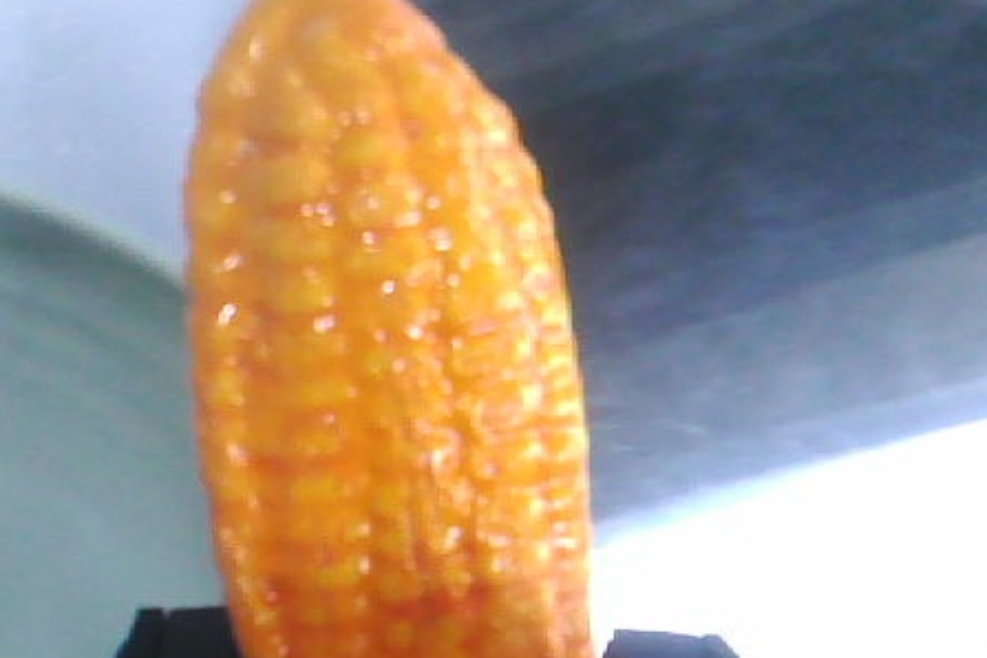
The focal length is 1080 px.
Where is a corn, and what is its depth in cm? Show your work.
Position in the image: (387, 387)
Edge pixels: (198, 409), (579, 382)
Apparent size = √((579 - 198)² + (409 - 382)²) = 382 px
Physical size ≈ 3.3 cm
Depth = focal length × physical size / apparent size = 1080 × 3.3 / 382 = 9.3 cm
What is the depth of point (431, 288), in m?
0.09
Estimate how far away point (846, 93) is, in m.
0.18
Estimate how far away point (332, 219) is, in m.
0.09
